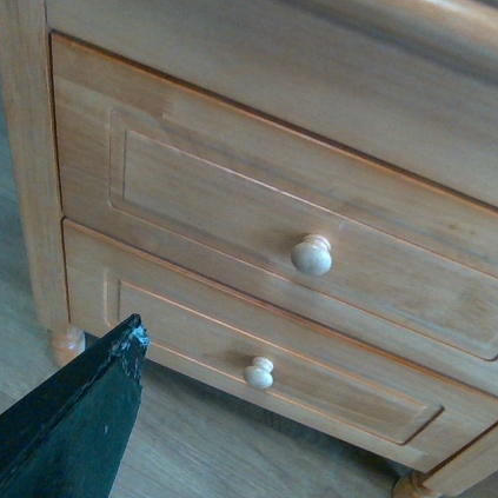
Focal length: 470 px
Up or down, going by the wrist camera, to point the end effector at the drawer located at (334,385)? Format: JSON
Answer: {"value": "down"}
